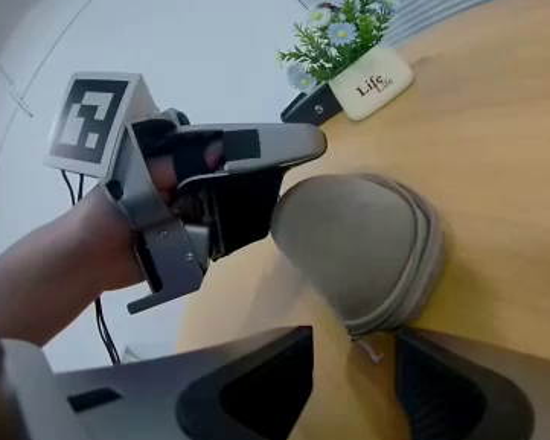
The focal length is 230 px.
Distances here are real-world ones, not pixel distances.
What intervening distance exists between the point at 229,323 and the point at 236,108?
1242 millimetres

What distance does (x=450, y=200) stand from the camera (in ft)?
0.383

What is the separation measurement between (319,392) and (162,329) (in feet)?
6.347

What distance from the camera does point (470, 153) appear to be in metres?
0.119

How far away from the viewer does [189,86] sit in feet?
3.956

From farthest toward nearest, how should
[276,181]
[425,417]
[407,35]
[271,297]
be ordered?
[407,35]
[271,297]
[276,181]
[425,417]

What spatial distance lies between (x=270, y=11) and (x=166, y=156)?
1.440m

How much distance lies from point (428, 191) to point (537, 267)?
0.303 feet

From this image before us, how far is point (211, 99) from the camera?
1239 millimetres

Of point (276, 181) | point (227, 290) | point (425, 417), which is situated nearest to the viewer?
point (425, 417)

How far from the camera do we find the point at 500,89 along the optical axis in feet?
0.390

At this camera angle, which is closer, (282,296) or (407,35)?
(282,296)

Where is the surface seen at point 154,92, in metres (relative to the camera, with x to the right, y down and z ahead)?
(-0.703, -0.687, 1.204)

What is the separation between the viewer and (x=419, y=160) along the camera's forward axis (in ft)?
0.534

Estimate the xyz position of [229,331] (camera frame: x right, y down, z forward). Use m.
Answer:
(-0.059, 0.131, 0.271)

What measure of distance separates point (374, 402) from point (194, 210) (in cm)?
17.0

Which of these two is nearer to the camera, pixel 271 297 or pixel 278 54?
pixel 271 297

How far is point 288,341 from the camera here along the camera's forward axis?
0.084 metres

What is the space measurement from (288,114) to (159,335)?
1861 mm

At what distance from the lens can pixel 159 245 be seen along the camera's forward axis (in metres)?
0.156

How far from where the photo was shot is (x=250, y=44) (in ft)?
3.728

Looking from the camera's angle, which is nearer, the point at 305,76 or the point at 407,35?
the point at 305,76

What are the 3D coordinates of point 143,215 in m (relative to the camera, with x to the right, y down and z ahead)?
(-0.076, -0.002, 0.134)
